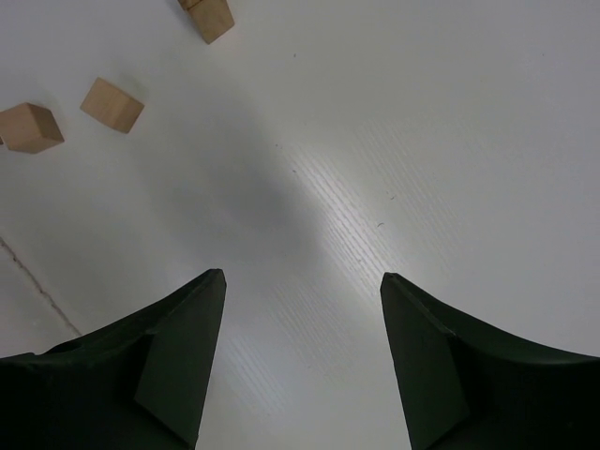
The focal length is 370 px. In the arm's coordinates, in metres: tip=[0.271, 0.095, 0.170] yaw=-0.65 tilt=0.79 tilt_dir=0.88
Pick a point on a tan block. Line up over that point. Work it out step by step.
Tan block: pixel (211, 14)
Spot straight below the gripper: (294, 239)
Error right in the picture ≈ -0.061 m
Error up in the picture ≈ 0.176 m
Picture right, in the arm's axes = (cos(yaw), sin(yaw)) = (cos(-0.65), sin(-0.65)) = (0.796, -0.605)
Picture up, in the arm's axes = (-sin(yaw), cos(yaw)) = (0.605, 0.796)
Move = error right * picture right + error up * picture up = -0.061 * (0.796, -0.605) + 0.176 * (0.605, 0.796) = (0.058, 0.177) m
Target = tip + move = (0.271, 0.095) + (0.058, 0.177) = (0.329, 0.272) m
Distance to move = sqrt(0.058^2 + 0.177^2) = 0.186 m
Lined up already (within 0.02 m)? 0.186 >= 0.02, so no
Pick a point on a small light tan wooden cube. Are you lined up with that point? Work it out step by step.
Small light tan wooden cube: pixel (107, 103)
Spot straight below the gripper: (294, 239)
Error right in the picture ≈ -0.147 m
Error up in the picture ≈ 0.113 m
Picture right, in the arm's axes = (cos(yaw), sin(yaw)) = (cos(-0.65), sin(-0.65)) = (0.796, -0.605)
Picture up, in the arm's axes = (-sin(yaw), cos(yaw)) = (0.605, 0.796)
Move = error right * picture right + error up * picture up = -0.147 * (0.796, -0.605) + 0.113 * (0.605, 0.796) = (-0.049, 0.179) m
Target = tip + move = (0.271, 0.095) + (-0.049, 0.179) = (0.222, 0.274) m
Distance to move = sqrt((-0.049)^2 + 0.179^2) = 0.186 m
Lined up (within 0.02 m)? 0.186 >= 0.02, so no
